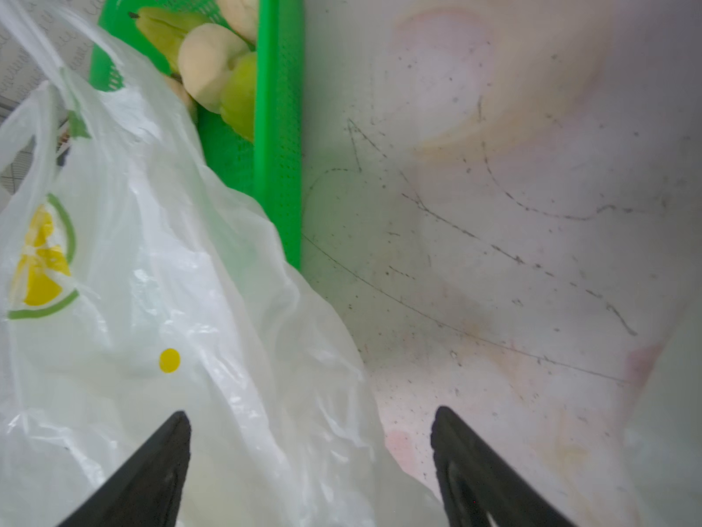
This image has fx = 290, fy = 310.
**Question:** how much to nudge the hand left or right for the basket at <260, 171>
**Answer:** 3.0 cm to the left or so.

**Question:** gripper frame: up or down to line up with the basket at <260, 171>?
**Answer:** You'd move up.

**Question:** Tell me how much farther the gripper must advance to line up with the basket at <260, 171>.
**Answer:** Roughly 11.9 cm ahead of the tips.

